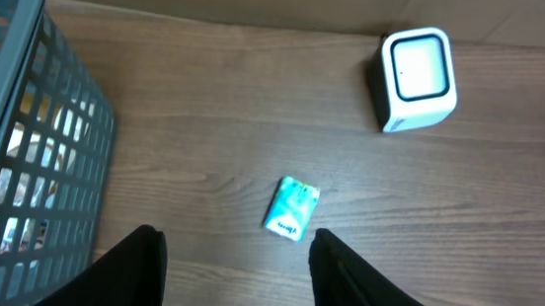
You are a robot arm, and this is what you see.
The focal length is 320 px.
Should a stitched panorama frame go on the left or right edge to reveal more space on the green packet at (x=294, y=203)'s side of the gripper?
right
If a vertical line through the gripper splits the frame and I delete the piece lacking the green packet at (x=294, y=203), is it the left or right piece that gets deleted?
left
